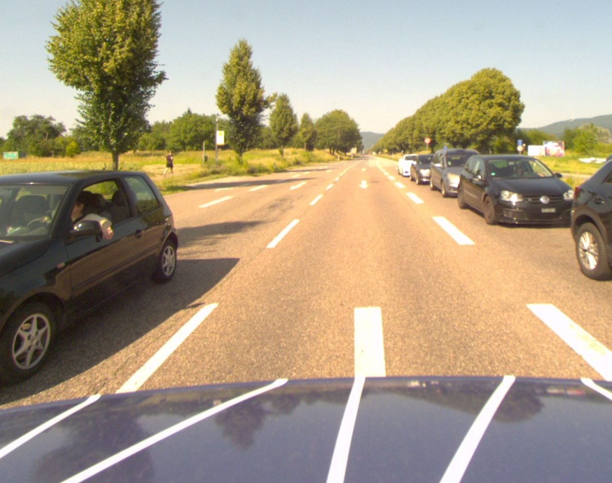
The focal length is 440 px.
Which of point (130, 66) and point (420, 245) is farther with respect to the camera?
point (130, 66)

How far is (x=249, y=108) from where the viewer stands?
36.5 m

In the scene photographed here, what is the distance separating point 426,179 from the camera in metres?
19.4

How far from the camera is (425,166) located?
66.3ft

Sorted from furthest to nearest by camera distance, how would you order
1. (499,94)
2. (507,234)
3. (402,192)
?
(499,94), (402,192), (507,234)

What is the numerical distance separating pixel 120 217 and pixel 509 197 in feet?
22.3

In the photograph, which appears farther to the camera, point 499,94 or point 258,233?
point 499,94

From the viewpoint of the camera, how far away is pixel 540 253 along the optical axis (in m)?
6.84

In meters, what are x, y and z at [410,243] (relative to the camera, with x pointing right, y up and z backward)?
(1.93, -0.04, -7.94)

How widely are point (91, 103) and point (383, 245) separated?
15402mm

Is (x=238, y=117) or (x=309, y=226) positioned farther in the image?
(x=238, y=117)

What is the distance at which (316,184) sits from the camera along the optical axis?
23.8 meters

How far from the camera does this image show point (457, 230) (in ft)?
29.6

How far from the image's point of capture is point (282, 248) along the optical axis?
26.6 feet

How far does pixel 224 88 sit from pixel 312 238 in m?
31.5

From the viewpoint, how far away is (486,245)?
7.58 metres

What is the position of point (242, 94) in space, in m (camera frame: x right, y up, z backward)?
(-5.10, 12.07, -35.90)

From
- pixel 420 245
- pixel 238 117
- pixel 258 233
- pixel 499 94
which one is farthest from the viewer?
pixel 499 94

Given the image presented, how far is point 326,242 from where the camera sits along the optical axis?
847 centimetres

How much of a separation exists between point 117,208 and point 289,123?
53.7m

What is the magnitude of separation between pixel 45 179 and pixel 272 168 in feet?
85.6

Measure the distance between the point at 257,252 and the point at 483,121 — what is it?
70.8 metres

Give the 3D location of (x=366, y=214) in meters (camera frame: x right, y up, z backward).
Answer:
(1.68, 0.74, -11.88)
